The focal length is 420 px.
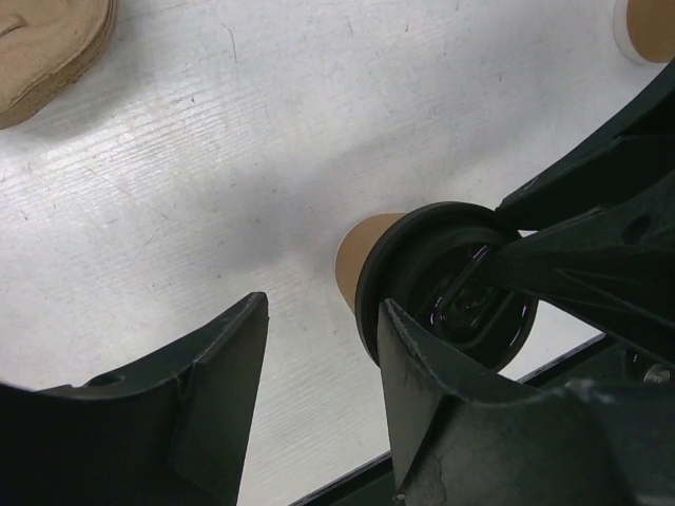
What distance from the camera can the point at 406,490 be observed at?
0.09 metres

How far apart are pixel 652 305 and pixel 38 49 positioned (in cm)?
22.7

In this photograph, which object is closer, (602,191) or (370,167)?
(602,191)

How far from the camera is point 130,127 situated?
0.22 m

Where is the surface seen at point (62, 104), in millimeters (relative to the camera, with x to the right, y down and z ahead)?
(-138, -77, 207)

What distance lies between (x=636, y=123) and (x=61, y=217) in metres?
0.26

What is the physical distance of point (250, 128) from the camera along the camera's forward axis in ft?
0.77

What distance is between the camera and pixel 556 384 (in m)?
0.34

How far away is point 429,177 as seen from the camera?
271 mm

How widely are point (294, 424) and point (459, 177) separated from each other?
0.20 metres

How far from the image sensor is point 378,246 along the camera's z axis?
0.564 ft

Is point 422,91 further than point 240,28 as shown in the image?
Yes

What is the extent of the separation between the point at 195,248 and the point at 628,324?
0.685 feet

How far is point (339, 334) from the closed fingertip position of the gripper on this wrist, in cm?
13.1

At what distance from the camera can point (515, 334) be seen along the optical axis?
18.4 centimetres

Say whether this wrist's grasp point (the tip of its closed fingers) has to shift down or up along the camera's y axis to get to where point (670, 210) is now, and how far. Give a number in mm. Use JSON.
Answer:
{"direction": "up", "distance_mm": 28}

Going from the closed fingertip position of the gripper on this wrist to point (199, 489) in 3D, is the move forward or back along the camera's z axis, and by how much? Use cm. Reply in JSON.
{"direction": "back", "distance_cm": 6.7}

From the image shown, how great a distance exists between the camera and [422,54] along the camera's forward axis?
0.25 m

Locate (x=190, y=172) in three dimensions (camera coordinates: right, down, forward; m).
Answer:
(-0.081, -0.048, 0.230)

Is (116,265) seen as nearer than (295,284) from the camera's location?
Yes

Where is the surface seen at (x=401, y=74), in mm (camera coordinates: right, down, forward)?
(40, -112, 252)

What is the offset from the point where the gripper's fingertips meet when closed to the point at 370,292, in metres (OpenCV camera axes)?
(0.019, -0.003, 0.019)

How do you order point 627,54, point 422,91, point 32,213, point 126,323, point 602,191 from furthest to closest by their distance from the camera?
point 627,54 → point 422,91 → point 126,323 → point 32,213 → point 602,191

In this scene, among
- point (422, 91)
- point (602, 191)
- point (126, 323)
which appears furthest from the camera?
point (422, 91)

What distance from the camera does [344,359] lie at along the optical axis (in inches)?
11.04

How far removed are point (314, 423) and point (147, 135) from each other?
20.9cm

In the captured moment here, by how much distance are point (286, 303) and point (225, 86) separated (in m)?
0.13
